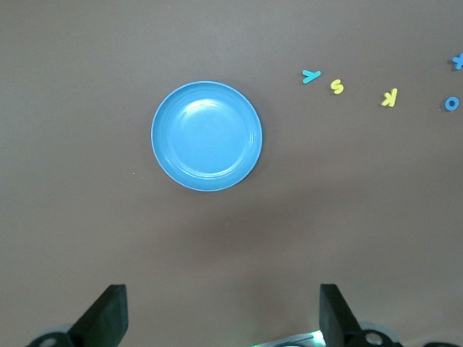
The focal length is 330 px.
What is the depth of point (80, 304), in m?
0.67
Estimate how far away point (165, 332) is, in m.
0.69
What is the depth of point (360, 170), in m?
0.63
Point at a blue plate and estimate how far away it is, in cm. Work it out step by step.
Position in the image: (206, 129)
Opposite edges: (167, 96), (246, 175)
Span in the image = sqrt((246 - 167)^2 + (175 - 96)^2) = 112 px
Real span ≈ 19.8 cm
Distance = focal length * real span / span in the image = 330 * 19.8 / 112 = 58.3 cm
